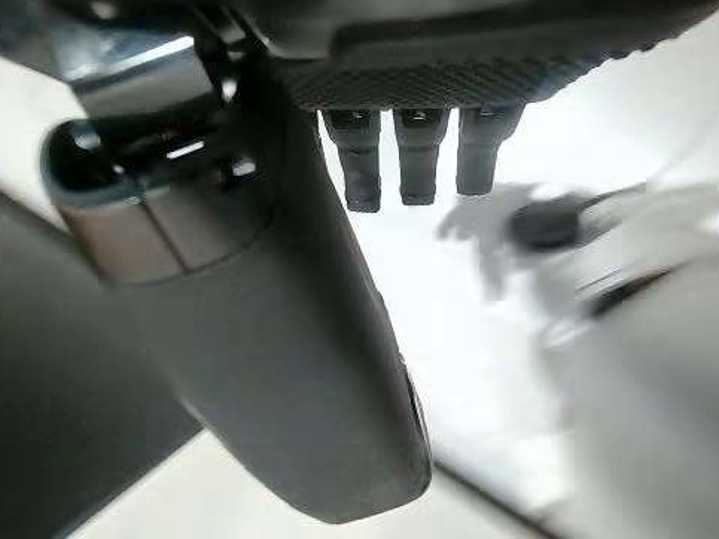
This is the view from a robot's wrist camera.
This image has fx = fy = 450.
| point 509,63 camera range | 6.4 centimeters |
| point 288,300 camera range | 6.3 centimeters |
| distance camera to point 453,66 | 6.4 centimeters |
